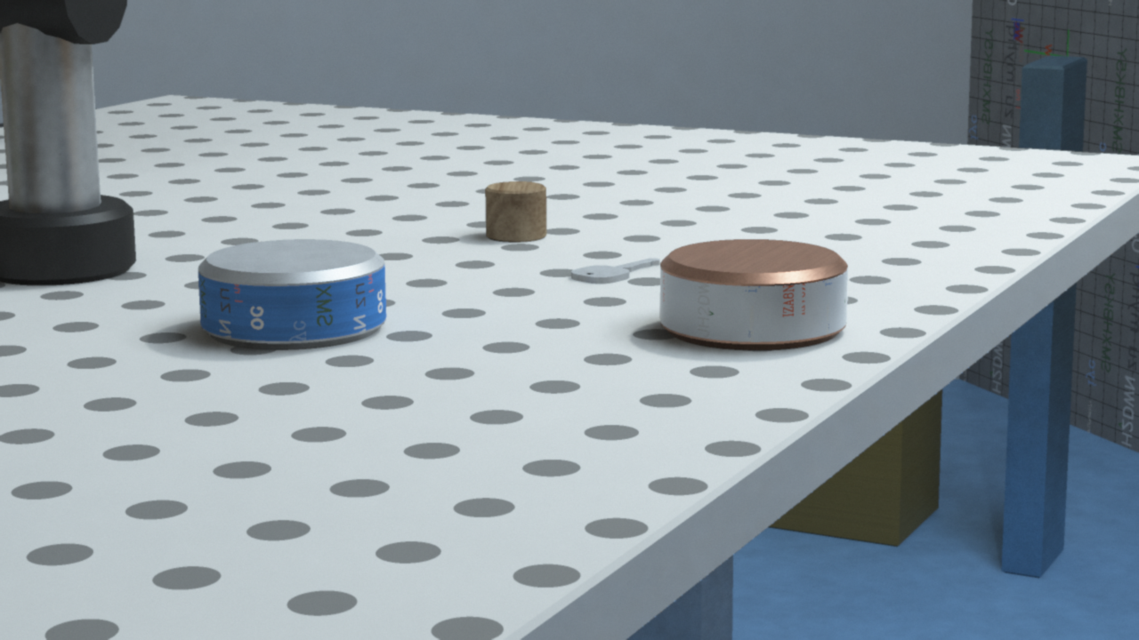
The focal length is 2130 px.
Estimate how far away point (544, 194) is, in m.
1.182
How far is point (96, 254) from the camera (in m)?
1.083
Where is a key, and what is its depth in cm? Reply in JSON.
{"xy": [609, 271], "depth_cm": 108.6}
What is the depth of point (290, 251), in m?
0.985
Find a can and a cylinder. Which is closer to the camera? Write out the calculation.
Can: at (292, 294), depth ≈ 93.7 cm
Cylinder: at (515, 212), depth ≈ 117.4 cm
Depths: 93.7 < 117.4
Answer: can
